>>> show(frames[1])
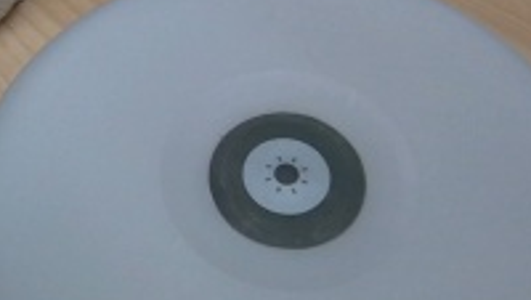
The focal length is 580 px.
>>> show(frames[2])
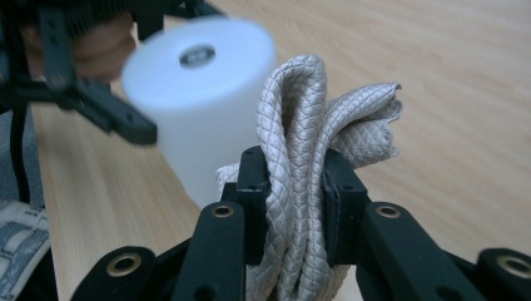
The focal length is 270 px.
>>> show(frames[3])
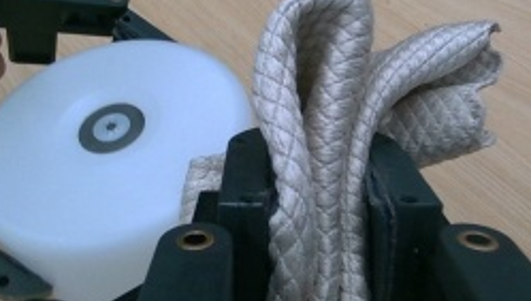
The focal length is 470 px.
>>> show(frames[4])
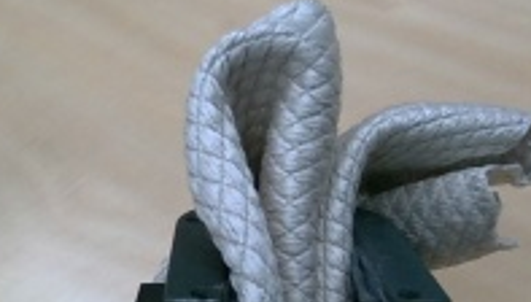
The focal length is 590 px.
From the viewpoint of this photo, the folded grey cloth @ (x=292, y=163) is 9 centimetres away.
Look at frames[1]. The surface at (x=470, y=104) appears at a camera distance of 7 centimetres.
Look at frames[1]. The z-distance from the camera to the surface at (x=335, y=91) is 7 centimetres.
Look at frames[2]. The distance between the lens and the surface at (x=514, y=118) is 23 centimetres.
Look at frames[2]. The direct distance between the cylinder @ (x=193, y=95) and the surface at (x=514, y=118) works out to 27 centimetres.
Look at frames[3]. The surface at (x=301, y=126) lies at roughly 8 centimetres from the camera.
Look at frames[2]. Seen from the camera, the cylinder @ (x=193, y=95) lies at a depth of 12 centimetres.
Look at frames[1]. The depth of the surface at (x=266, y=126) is 7 centimetres.
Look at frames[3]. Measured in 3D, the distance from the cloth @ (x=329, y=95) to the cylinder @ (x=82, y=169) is 7 centimetres.
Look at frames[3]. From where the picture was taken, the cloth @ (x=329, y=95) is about 9 centimetres away.
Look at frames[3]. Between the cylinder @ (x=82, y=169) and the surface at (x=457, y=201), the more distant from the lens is the surface at (x=457, y=201).
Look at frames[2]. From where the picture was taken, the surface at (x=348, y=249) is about 8 centimetres away.
